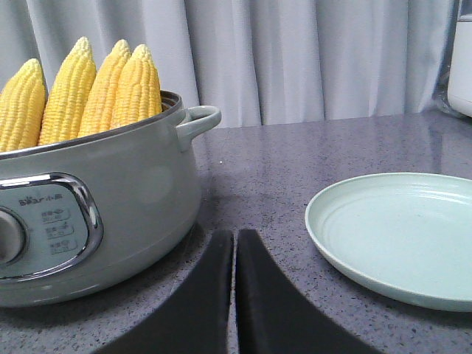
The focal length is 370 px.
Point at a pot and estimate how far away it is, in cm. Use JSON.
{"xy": [141, 200], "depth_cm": 28.3}
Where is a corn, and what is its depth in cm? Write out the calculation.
Pixel: (70, 91)
Endpoints: (52, 87), (87, 98)
Apparent span = sqrt((87 - 52)^2 + (98 - 87)^2) = 37 px
True span ≈ 3.8 cm
Distance = focal length * true span / apparent span = 370 * 3.8 / 37 = 38.0 cm
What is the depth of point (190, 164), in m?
0.34
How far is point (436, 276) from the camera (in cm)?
27.6
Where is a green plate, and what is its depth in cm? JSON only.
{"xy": [398, 236], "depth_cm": 32.7}
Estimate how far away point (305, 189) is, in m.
0.45
